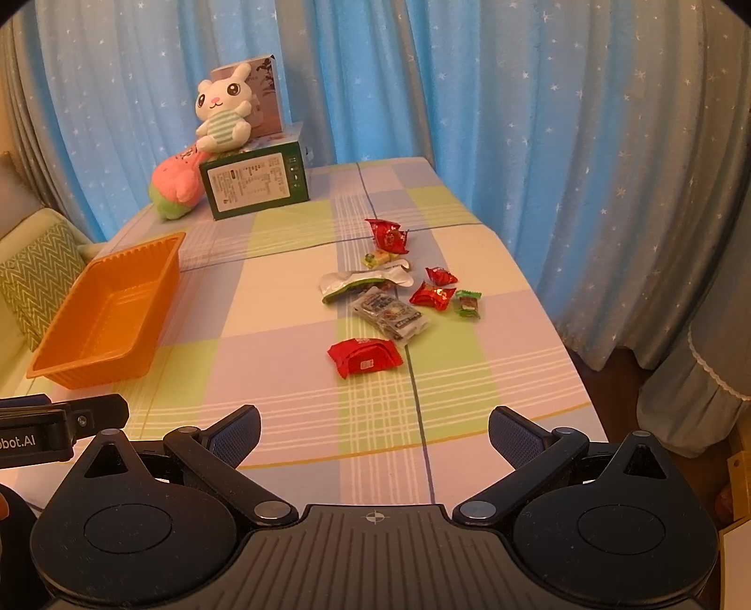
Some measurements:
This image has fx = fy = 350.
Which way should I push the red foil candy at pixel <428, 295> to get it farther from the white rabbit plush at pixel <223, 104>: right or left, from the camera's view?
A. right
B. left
A

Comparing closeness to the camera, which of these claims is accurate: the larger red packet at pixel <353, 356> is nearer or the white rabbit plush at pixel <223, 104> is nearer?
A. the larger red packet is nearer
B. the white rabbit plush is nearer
A

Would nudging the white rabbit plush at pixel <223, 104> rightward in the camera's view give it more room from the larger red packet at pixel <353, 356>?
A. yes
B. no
B

